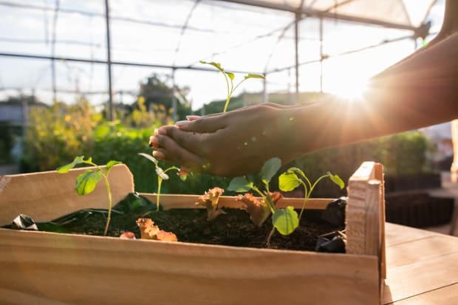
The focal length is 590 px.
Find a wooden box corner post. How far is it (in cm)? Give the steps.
Location: (367, 213)
Edge pixels: (366, 162), (380, 284)
Apparent size = √((380 - 366)² + (284 - 162)²) = 123 px
Actual size ≈ 11.5 cm
Depth = focal length × actual size / apparent size = 590 × 11.5 / 123 = 55.2 cm
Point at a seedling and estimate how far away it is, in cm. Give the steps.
Location: (269, 198)
Edge pixels: (244, 202), (341, 180)
Apparent size = √((341 - 244)² + (202 - 180)²) = 99 px
Actual size ≈ 11.3 cm
Depth = focal length × actual size / apparent size = 590 × 11.3 / 99 = 67.3 cm
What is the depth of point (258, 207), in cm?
72.3
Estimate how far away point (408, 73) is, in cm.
58.9
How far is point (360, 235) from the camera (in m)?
0.54
